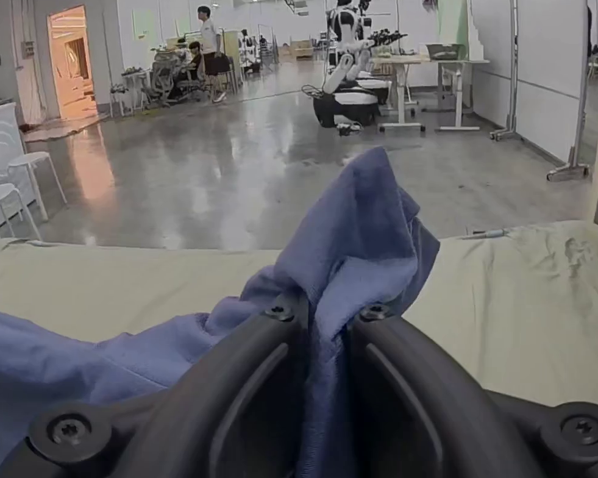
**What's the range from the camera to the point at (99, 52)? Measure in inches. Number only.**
217.1

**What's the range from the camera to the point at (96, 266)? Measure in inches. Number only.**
33.7

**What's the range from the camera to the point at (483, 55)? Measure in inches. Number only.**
104.4

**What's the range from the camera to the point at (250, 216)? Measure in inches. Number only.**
83.6

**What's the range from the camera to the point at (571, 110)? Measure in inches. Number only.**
71.7

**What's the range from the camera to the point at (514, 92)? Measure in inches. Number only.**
101.3

